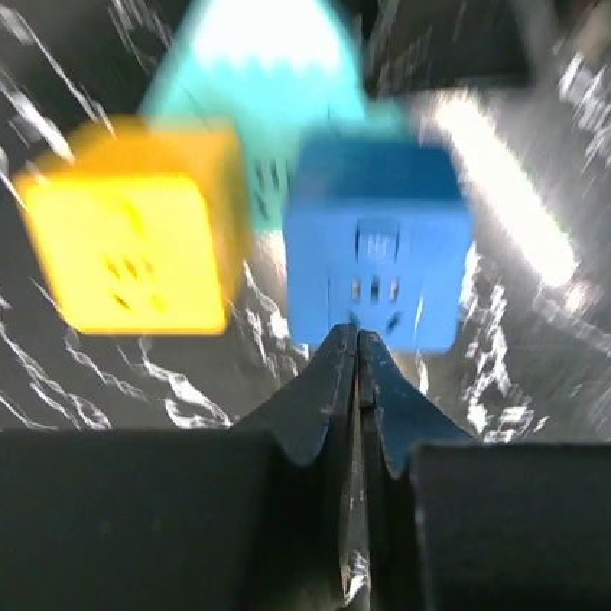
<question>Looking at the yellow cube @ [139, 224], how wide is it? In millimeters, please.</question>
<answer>79mm</answer>
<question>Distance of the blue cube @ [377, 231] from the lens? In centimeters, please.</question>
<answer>17.4cm</answer>
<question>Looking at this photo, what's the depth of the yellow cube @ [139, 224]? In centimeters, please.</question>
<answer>18.3cm</answer>
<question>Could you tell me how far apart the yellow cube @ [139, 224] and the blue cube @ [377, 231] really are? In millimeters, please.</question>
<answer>78mm</answer>
